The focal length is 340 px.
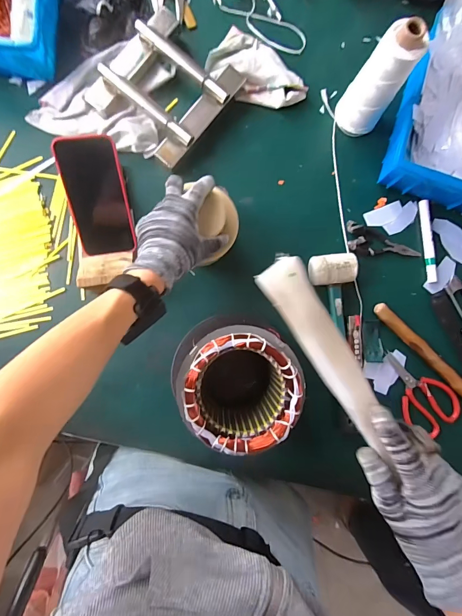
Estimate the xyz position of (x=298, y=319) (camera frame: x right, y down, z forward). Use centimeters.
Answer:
(5.6, 1.0, 28.0)

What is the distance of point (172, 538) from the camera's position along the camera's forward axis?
0.327m

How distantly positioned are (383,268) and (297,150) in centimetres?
25.0

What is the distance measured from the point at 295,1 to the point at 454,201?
44.5 cm

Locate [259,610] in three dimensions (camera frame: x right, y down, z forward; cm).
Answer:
(2.2, 23.5, 26.2)

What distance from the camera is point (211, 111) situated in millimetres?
548

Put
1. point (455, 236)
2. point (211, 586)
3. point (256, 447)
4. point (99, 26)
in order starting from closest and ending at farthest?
point (211, 586)
point (256, 447)
point (99, 26)
point (455, 236)

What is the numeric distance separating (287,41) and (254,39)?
0.197 feet

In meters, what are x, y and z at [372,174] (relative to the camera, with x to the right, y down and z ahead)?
(0.244, -0.229, 0.581)

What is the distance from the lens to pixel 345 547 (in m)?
1.157

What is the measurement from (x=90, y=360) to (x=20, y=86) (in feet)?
1.734

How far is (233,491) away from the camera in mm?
464

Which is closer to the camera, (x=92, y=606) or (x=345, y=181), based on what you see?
(x=92, y=606)

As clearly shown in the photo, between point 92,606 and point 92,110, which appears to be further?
point 92,110

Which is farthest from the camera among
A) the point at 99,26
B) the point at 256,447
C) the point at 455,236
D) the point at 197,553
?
the point at 455,236

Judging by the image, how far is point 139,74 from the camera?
1.806ft

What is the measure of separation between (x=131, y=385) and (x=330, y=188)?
0.465m

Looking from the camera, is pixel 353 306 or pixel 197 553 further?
pixel 353 306

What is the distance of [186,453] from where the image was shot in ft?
1.843

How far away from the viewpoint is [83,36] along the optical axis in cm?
54.5

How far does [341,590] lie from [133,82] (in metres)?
1.834

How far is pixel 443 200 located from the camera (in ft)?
1.884

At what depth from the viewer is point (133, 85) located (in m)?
0.533
